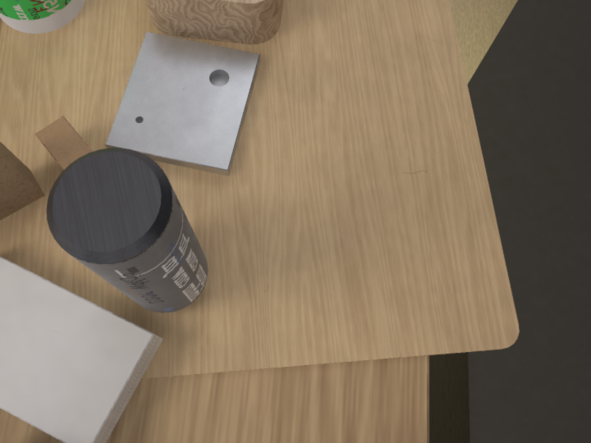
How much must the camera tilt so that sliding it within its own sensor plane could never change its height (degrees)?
19

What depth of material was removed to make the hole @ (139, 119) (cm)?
0.4

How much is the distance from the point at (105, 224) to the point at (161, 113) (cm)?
17.6

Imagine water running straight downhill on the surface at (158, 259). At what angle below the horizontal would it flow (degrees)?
90

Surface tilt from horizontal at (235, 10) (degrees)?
90

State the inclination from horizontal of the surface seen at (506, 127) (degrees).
90

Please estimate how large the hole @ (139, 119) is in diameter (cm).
0.6

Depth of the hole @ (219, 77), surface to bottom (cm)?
0.7

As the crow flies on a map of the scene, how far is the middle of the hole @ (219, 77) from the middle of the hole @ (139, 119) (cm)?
6.5

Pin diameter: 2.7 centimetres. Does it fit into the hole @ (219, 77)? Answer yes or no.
no

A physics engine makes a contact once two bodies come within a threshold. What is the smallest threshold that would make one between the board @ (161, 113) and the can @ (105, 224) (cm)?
5.0

